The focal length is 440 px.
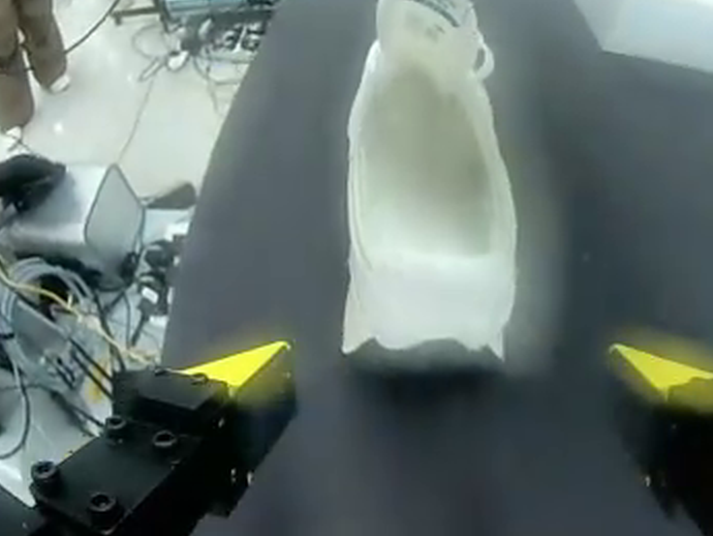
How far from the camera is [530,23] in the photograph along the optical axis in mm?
416

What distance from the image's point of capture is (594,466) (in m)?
0.211

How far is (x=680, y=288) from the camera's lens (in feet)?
0.834

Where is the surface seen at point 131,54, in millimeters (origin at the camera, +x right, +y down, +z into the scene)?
(-1131, -920, 1705)

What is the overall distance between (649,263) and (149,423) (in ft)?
1.040

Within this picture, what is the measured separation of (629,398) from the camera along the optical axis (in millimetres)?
80

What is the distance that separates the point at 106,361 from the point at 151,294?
0.203m

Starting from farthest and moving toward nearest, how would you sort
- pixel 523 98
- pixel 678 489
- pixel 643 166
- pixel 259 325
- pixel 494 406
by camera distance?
pixel 523 98, pixel 643 166, pixel 259 325, pixel 494 406, pixel 678 489

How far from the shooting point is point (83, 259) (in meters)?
0.898

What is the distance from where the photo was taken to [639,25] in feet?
1.147

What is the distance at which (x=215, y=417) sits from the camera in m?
0.081

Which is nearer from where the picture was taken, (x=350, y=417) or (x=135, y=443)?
(x=135, y=443)

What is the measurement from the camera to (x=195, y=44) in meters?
1.649

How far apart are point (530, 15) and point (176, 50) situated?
172.1 centimetres

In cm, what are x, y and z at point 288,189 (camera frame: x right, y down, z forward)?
(-5.1, -5.6, 31.6)

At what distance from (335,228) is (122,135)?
4.959 ft

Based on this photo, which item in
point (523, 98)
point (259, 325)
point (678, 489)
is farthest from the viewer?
point (523, 98)

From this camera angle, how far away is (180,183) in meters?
1.300

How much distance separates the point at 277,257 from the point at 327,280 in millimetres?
38

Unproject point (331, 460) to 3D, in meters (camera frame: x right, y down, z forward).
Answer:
(-0.018, 0.108, 0.230)

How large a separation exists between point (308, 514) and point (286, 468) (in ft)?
0.094

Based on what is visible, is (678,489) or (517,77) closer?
(678,489)

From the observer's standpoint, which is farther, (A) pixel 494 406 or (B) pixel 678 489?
(A) pixel 494 406
